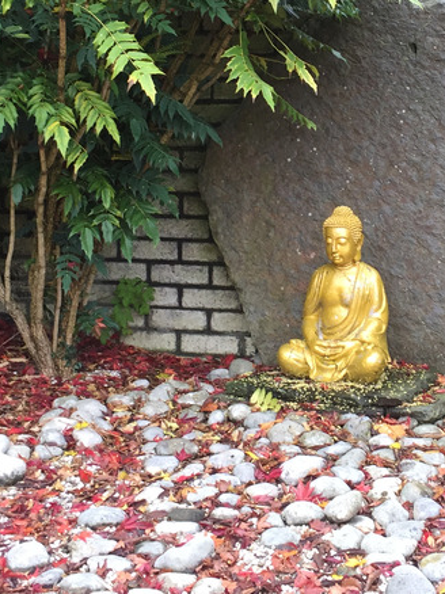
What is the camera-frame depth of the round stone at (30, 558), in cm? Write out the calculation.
Edges: (4, 556), (50, 556)
Real size across the view ≈ 17.4 cm
Size in the image = 50 - 4 = 46 px
Focal length ≈ 850 px
Distance from the camera = focal length · real size / size in the image = 850 · 17.4 / 46 = 321.5 cm
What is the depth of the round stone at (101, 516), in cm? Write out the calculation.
Edges: (77, 519), (126, 513)
Real size across the view ≈ 20.8 cm
Size in the image = √((126 - 77)² + (519 - 513)²) = 49 px
Distance from the camera = focal length · real size / size in the image = 850 · 20.8 / 49 = 360.8 cm
